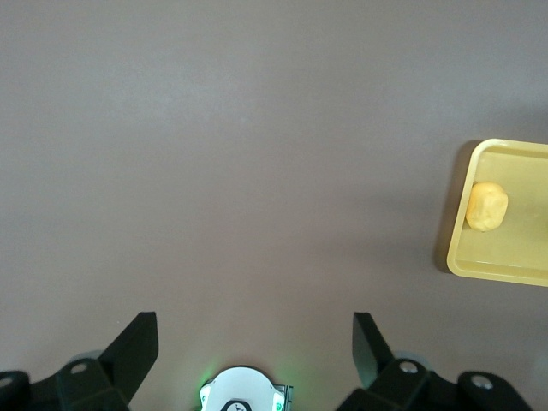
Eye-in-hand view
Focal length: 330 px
> dist the tray located at (501, 267) to the point at (367, 357), in cm? Digits only.
66
> Determine whether the point at (367, 357) is located at a distance greater than 5 centimetres from the camera. Answer yes or no.
Yes
> For this image, determine the depth of the point at (338, 155). (in cm) Digits only.
62
> I want to know how far the point at (347, 304) is from the camera. (in cm) Digits only.
67
> dist the point at (338, 155) to the potato located at (486, 206), in cm? Digits only.
28
> Tell me how far into the scene the tray located at (501, 267) sits, measured from the camera. (in cm) Digits only.
64
> camera to the potato located at (486, 206) distance pls
(in cm) Digits only.
58
